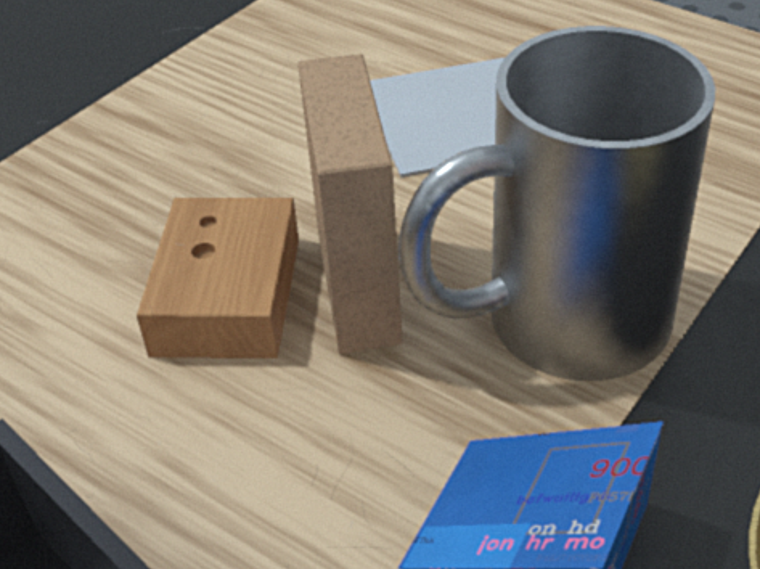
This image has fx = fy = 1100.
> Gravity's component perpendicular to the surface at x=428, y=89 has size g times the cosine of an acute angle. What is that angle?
0°
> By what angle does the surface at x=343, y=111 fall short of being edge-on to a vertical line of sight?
90°
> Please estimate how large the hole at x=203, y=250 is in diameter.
0.01 metres
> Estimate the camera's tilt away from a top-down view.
46°
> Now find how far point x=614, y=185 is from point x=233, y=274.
0.15 metres
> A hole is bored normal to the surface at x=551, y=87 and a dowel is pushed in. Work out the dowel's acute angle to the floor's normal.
90°
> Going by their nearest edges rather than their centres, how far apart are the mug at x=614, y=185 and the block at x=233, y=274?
0.05 metres
